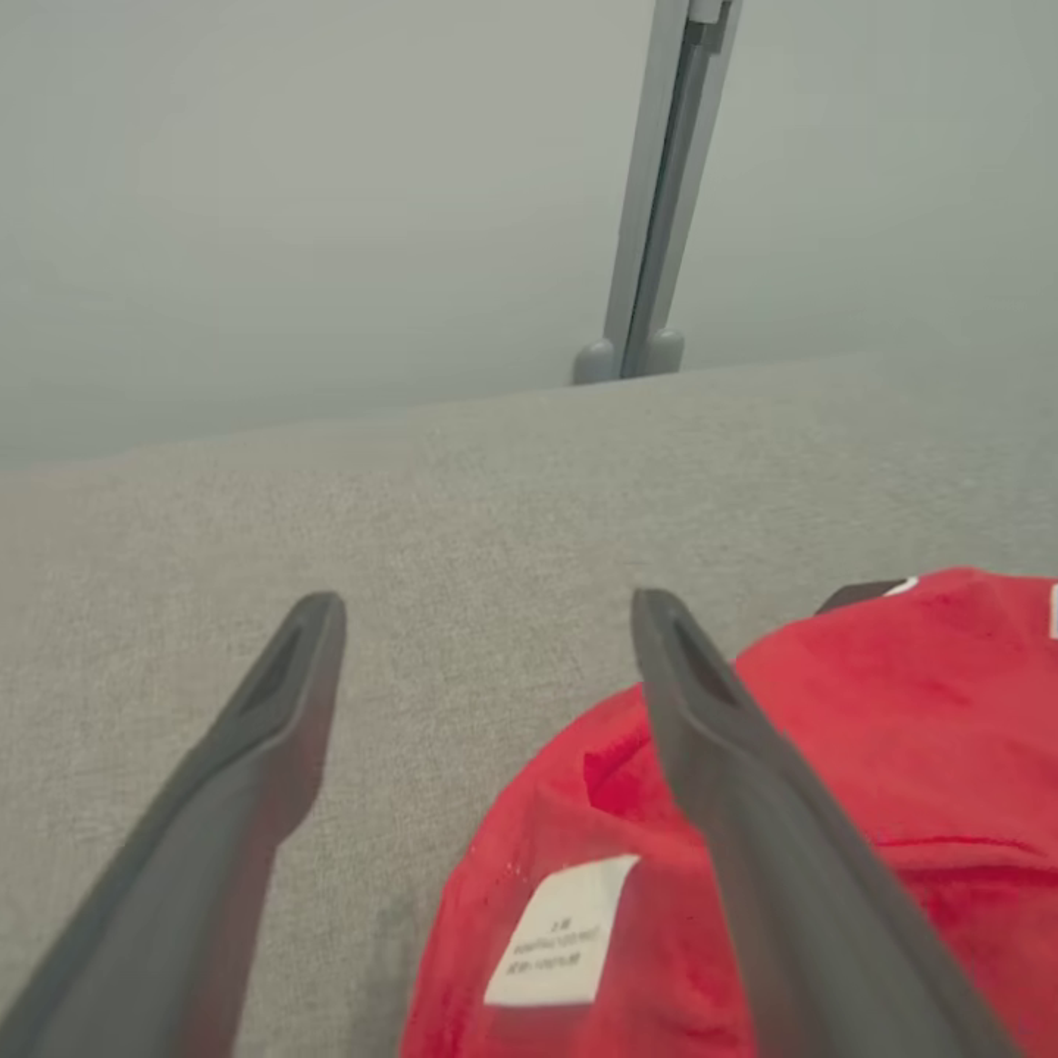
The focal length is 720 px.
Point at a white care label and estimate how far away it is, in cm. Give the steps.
Pixel: (550, 967)
Edge pixels: (536, 1006), (579, 865)
Size in the image = √((579 − 536)² + (1006 − 865)²) = 147 px
Real size ≈ 2.8 cm
Distance = focal length × real size ÷ size in the image = 720 × 2.8 ÷ 147 = 13.7 cm
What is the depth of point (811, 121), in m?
0.596
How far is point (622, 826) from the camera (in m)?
0.153
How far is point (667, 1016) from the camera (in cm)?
12.8
